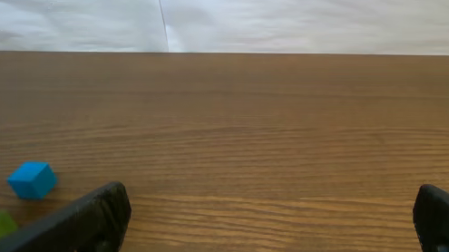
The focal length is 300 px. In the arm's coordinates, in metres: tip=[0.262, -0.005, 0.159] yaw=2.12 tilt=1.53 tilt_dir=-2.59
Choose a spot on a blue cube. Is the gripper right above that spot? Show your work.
Blue cube: pixel (31, 179)
Going straight down, the gripper lands: below the picture
Offset right in the picture: about -0.247 m
Offset up in the picture: about 0.145 m
Picture right, in the arm's axes = (cos(yaw), sin(yaw)) = (cos(2.12), sin(2.12)) = (-0.522, 0.853)
Picture up, in the arm's axes = (-sin(yaw), cos(yaw)) = (-0.853, -0.522)
Move = offset right * picture right + offset up * picture up = -0.247 * (-0.522, 0.853) + 0.145 * (-0.853, -0.522) = (0.005, -0.286) m
Target = tip + move = (0.262, -0.005) + (0.005, -0.286) = (0.267, -0.291) m
Distance to move = sqrt(0.005^2 + (-0.286)^2) = 0.286 m
Lined up (within 0.02 m)? 0.286 >= 0.02, so no
